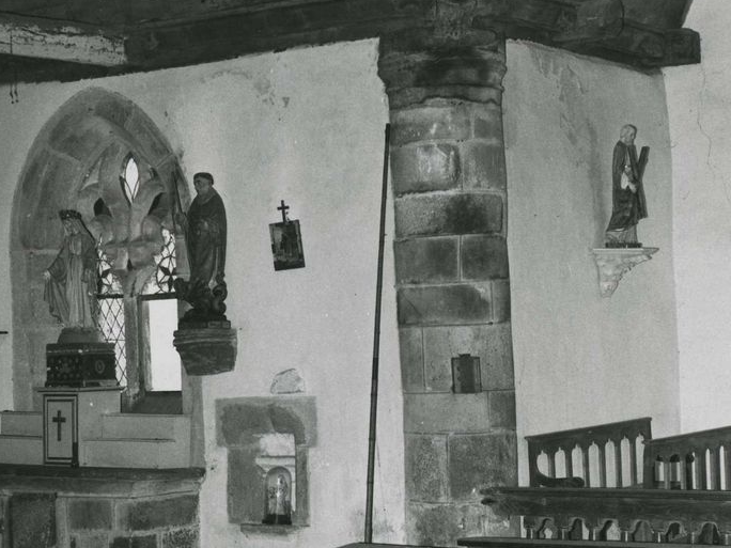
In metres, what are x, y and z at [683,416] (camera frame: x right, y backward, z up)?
(2.20, -10.09, -0.98)

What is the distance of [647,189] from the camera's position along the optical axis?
993 cm

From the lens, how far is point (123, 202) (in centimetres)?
1006

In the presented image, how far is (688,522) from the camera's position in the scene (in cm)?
705

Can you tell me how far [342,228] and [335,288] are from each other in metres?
0.36

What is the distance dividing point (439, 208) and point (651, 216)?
2271mm

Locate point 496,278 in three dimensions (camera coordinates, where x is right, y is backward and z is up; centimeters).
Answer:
(74, -824, -2)

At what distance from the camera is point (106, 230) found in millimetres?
10081

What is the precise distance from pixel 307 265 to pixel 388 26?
149 cm

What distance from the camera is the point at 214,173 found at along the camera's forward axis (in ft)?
30.1

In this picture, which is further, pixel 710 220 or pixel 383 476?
pixel 710 220

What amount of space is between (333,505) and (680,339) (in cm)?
295

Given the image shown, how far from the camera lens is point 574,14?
904 cm

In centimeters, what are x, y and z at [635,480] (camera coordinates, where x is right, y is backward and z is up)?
(169, -915, -129)

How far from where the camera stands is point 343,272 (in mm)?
8612

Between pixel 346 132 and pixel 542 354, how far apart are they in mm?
1750

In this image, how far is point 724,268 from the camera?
9.94 meters

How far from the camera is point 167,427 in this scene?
922cm

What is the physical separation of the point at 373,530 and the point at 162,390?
7.20 feet

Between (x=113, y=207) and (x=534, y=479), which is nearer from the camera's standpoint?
(x=534, y=479)

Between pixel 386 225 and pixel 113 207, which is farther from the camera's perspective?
pixel 113 207
